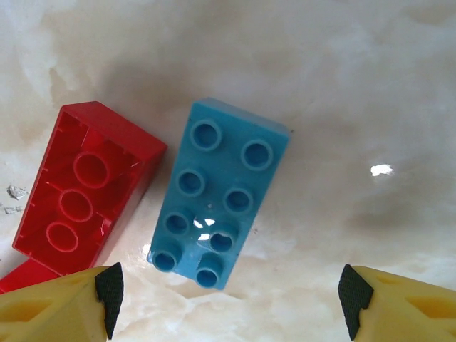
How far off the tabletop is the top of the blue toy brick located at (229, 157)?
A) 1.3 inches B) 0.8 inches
B

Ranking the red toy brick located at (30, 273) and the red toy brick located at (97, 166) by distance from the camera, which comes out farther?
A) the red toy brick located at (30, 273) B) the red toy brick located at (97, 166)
A

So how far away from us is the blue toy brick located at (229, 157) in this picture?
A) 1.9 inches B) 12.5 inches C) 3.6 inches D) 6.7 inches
C

